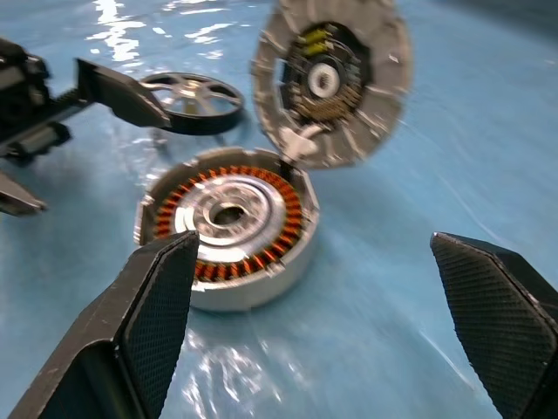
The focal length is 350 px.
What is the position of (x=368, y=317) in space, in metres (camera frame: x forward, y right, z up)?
(0.169, 0.046, -0.052)

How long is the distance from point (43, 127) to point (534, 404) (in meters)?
0.242

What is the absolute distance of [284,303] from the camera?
0.176 meters

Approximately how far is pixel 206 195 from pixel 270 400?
0.102m

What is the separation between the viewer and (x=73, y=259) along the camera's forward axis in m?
0.195

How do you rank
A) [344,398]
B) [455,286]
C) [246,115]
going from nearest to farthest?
1. [455,286]
2. [344,398]
3. [246,115]

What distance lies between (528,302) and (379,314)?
0.361ft

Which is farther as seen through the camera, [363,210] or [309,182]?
[363,210]

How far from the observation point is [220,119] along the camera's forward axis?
0.255 metres

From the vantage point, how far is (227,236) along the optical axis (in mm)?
165

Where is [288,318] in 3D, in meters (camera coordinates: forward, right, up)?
(0.170, 0.007, -0.053)

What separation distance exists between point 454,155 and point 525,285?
0.211m

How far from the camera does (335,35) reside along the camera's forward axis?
157mm

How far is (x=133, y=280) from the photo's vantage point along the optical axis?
7.0 cm

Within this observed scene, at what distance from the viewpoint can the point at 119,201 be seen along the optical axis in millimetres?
225

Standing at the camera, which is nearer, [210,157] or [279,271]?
[279,271]

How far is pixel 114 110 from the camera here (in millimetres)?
209

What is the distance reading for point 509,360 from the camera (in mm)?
68

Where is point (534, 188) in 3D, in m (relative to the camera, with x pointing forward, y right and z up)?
(0.238, 0.181, 0.015)

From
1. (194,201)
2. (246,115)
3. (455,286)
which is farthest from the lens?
(246,115)

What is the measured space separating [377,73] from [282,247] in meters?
0.088

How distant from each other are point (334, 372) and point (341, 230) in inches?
3.13

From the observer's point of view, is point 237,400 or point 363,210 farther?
point 363,210
